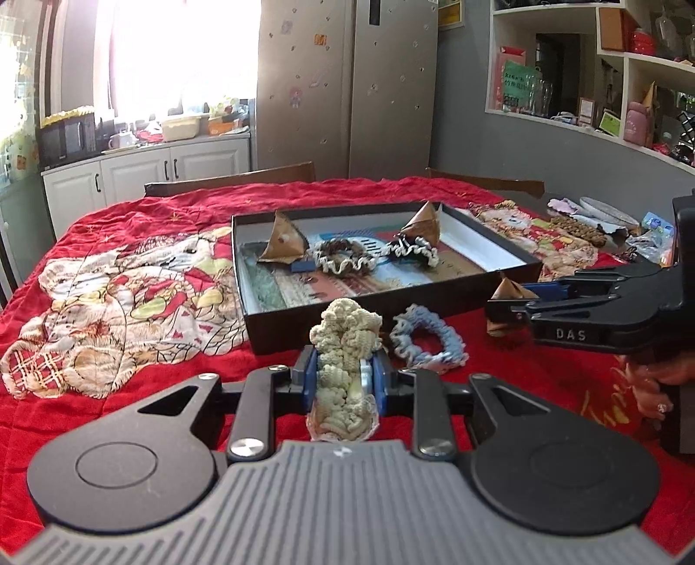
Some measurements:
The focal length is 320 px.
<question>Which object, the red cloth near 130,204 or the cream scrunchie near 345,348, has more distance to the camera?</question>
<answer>The red cloth.</answer>
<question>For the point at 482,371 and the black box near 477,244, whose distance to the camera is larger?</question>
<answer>The black box near 477,244.</answer>
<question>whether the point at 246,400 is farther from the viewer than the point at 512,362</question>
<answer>No.</answer>
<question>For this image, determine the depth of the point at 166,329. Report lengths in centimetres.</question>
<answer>Around 25.5cm.</answer>
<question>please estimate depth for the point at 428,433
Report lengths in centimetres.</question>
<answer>Around 6.6cm.</answer>
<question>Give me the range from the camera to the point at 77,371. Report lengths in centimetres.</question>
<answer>Around 19.3cm.</answer>
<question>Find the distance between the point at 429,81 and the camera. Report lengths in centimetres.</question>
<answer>Around 143.7cm.</answer>
